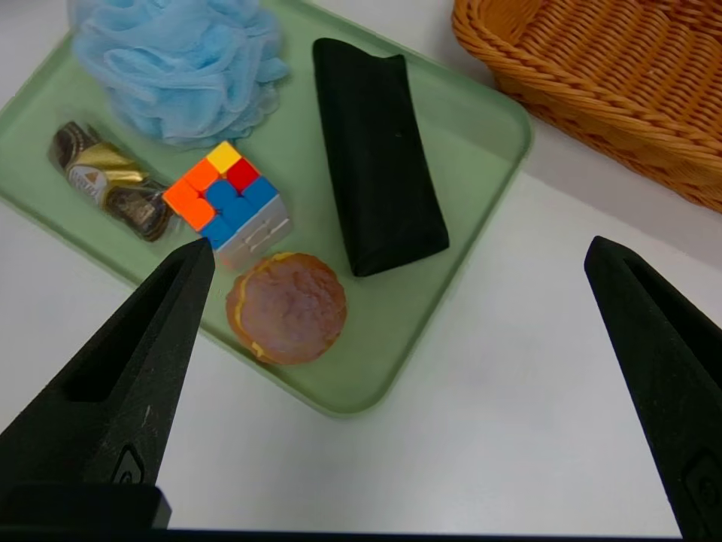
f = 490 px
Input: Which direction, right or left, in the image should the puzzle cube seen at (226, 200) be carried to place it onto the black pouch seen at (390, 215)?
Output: Right.
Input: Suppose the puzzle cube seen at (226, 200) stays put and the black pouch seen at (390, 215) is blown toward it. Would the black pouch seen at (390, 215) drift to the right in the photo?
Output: No.
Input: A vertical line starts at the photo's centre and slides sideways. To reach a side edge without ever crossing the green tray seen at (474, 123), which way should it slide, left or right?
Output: Left.
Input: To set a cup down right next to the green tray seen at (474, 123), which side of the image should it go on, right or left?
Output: Right.
